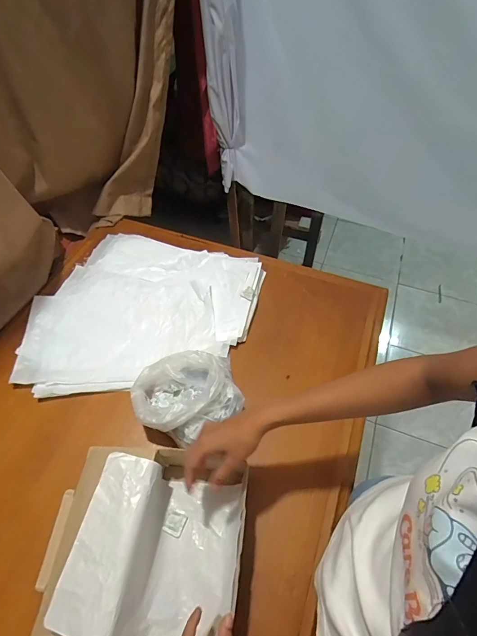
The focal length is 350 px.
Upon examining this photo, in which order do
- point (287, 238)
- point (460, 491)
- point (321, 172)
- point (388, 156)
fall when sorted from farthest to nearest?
point (287, 238) > point (321, 172) > point (388, 156) > point (460, 491)

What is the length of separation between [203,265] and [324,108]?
2.130ft

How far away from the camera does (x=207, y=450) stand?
1.522 feet

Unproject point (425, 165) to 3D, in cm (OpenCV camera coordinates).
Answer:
(57.7, -47.1, 111.3)

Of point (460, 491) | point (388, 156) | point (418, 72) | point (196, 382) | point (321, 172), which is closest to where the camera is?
point (460, 491)

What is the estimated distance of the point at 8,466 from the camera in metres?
0.61

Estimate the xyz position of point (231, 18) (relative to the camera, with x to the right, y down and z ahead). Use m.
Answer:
(-0.016, -0.675, 0.810)

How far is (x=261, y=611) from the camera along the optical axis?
504 millimetres

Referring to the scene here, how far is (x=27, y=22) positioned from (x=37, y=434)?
0.72 metres

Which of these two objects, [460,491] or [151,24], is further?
[151,24]

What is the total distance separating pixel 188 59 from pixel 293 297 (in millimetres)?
948

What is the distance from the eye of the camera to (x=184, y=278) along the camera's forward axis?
31.92 inches

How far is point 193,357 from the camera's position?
662mm

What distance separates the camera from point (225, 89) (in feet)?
2.97

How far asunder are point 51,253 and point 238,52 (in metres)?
0.68

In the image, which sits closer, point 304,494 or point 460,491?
point 460,491

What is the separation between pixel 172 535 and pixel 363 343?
52.1 cm

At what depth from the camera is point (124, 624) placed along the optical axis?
46.8 cm

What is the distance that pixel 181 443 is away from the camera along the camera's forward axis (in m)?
0.60

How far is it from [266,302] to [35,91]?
0.62 metres

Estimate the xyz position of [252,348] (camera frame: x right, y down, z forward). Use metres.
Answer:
(0.029, 0.065, 0.746)

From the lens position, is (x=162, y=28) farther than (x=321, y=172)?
No

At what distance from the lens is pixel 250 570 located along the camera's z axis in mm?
528
